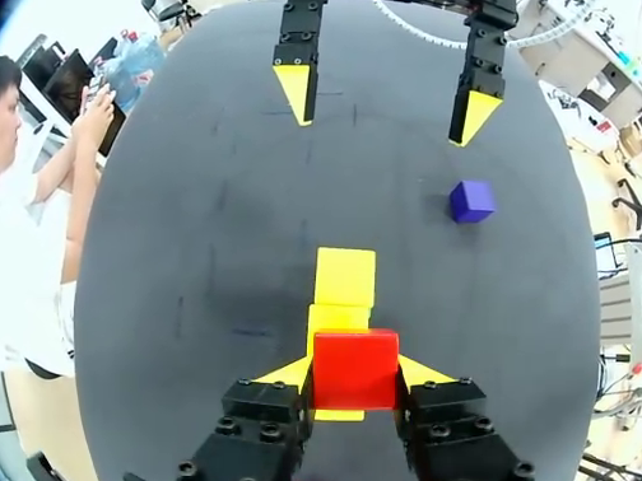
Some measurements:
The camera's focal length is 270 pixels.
<question>In this image, which is closer: the yellow cube at (345, 271) or the purple cube at (473, 200)?</question>
<answer>yellow cube</answer>
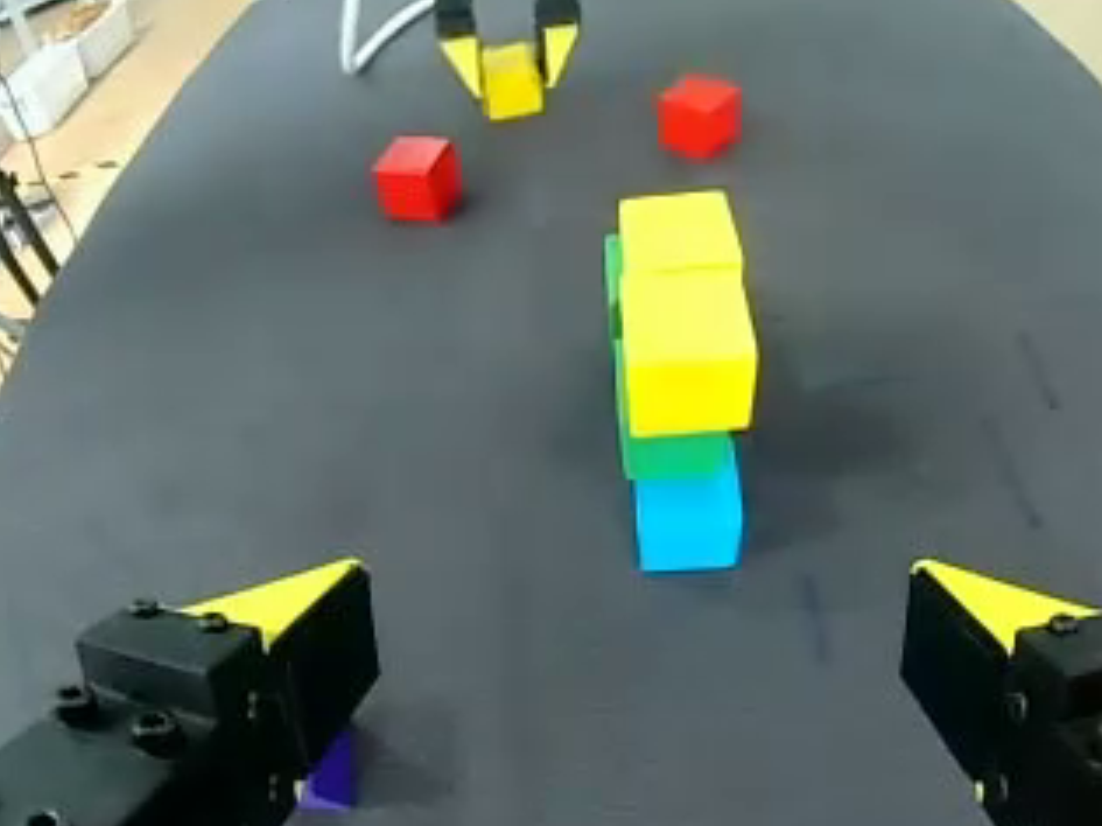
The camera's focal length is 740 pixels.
<question>In this image, which is closer: the yellow cube at (687, 320) or the red cube at (421, 180)?</question>
<answer>yellow cube</answer>
